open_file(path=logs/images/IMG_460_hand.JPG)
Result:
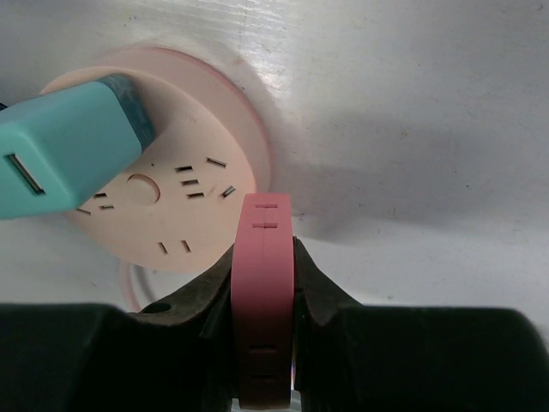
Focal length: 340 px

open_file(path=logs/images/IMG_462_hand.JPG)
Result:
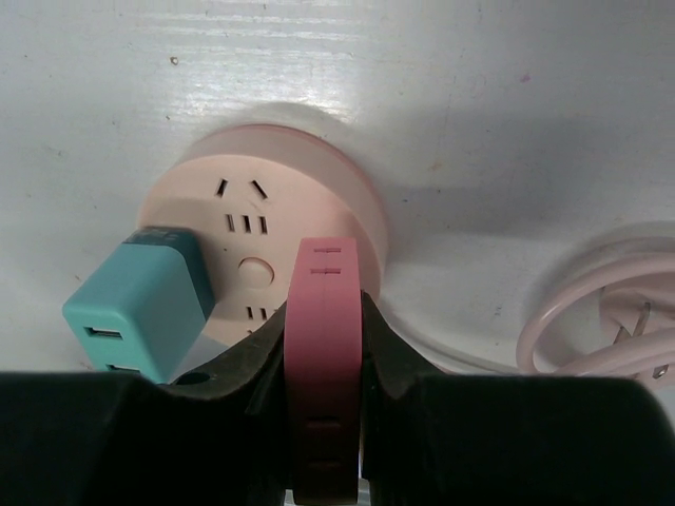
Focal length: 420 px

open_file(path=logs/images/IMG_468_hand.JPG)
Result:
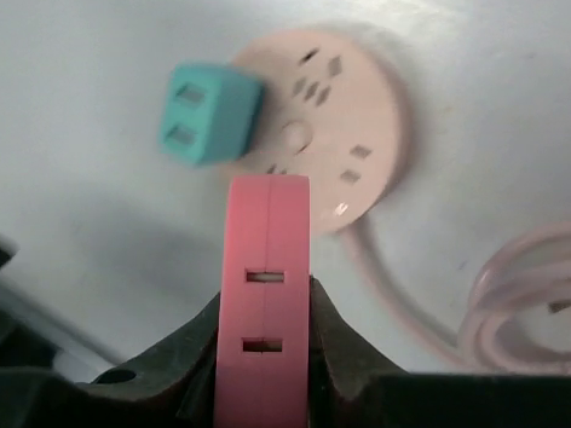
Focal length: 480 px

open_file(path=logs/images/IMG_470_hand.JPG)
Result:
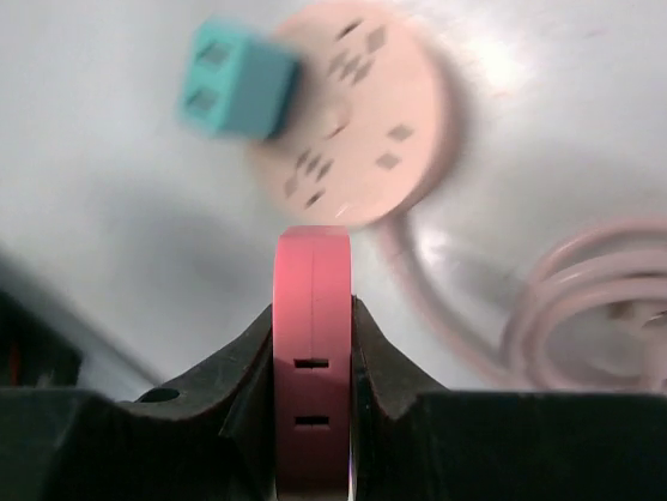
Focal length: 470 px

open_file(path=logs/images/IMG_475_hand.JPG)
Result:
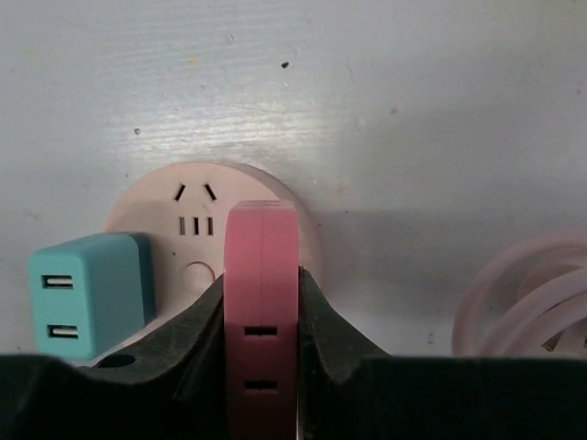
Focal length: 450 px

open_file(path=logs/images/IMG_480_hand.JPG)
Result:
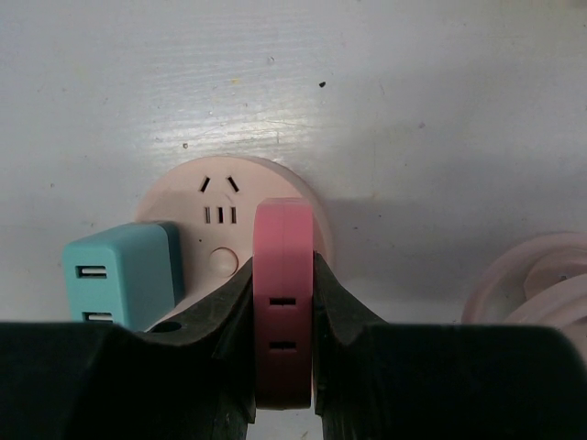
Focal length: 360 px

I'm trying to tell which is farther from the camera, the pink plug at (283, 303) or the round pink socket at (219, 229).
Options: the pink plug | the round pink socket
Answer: the round pink socket
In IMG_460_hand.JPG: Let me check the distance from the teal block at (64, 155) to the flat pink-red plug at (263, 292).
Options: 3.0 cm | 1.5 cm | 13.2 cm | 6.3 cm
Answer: 6.3 cm
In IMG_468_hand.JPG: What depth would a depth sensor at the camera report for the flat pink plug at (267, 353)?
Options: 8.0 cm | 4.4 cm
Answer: 8.0 cm
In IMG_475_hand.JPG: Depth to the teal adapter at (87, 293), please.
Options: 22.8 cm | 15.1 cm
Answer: 15.1 cm
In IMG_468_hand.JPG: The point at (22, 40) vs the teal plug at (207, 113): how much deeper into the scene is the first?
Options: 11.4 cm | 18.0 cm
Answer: 11.4 cm
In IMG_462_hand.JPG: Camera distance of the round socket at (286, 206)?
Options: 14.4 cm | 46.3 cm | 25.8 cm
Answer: 14.4 cm
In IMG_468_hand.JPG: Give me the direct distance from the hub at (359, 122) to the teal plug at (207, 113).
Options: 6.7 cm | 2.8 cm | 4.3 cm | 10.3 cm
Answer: 6.7 cm
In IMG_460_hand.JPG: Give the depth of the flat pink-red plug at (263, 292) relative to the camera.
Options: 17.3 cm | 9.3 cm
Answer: 9.3 cm
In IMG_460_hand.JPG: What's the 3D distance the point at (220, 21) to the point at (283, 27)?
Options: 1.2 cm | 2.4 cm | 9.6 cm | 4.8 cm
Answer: 2.4 cm
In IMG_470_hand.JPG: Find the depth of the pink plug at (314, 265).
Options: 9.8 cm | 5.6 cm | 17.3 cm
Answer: 9.8 cm
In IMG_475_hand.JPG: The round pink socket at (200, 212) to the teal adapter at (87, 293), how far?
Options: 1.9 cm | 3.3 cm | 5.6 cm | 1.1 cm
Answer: 5.6 cm
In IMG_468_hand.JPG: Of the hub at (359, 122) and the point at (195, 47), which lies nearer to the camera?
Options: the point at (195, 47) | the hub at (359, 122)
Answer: the hub at (359, 122)
